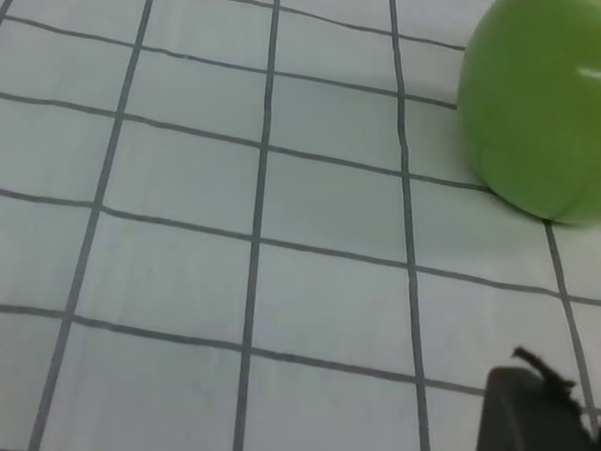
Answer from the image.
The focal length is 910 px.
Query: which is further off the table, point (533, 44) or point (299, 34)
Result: point (533, 44)
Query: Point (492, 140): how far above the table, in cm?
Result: 2.7
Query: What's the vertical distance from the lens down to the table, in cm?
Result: 20.3
